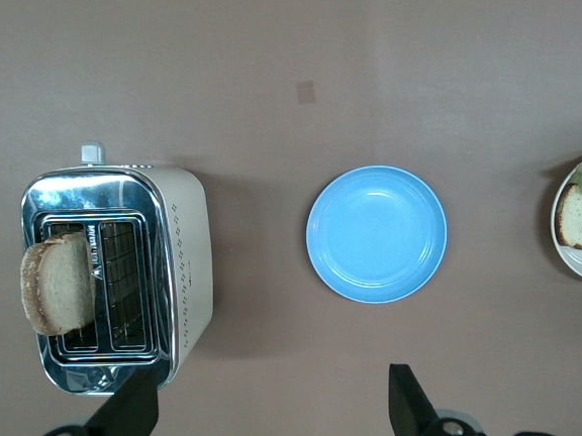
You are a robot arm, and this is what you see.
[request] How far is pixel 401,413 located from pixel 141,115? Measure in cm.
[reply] 55 centimetres
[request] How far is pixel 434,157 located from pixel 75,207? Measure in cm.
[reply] 46 centimetres
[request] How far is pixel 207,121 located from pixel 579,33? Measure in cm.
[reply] 53 centimetres
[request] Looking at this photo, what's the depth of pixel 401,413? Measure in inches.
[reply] 5 inches
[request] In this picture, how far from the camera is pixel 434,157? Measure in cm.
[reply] 56 centimetres
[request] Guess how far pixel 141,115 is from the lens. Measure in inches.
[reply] 22 inches
